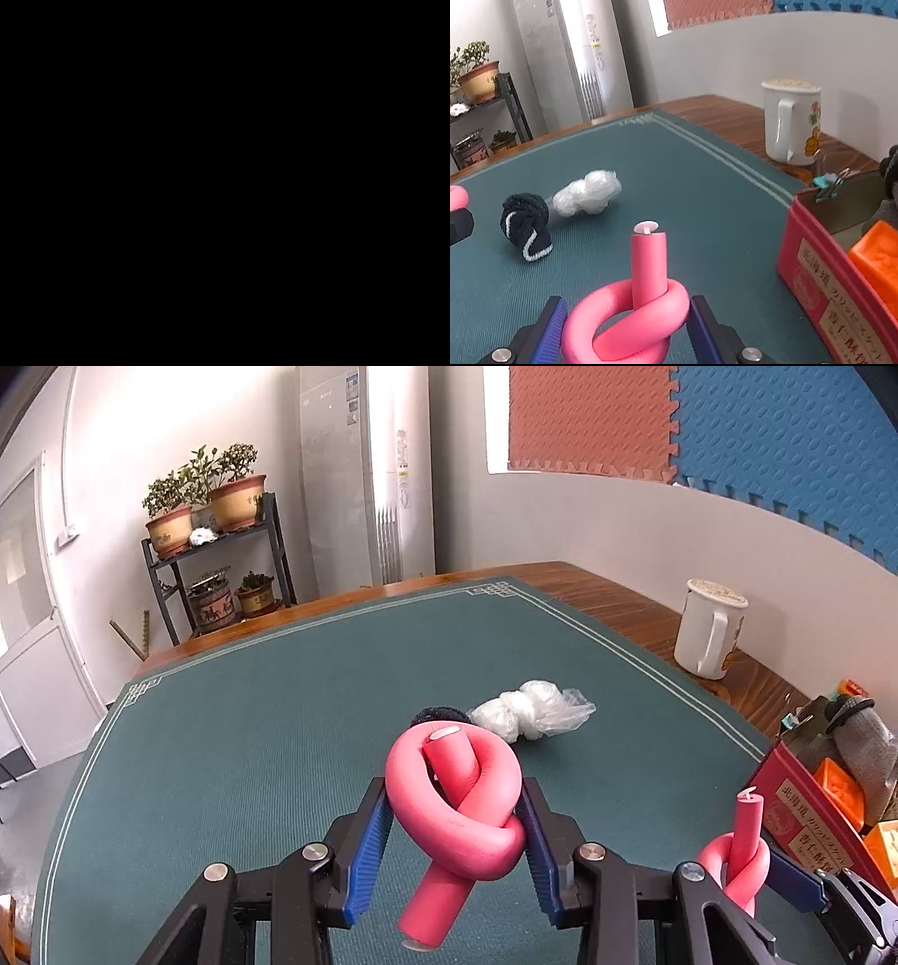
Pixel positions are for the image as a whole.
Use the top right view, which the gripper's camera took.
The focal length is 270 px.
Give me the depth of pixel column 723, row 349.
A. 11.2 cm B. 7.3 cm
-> B
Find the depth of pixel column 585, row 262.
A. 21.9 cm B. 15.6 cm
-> A
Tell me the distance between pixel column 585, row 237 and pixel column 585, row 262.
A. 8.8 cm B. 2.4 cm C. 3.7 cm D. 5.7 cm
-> C
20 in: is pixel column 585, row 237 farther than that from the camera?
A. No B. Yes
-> A
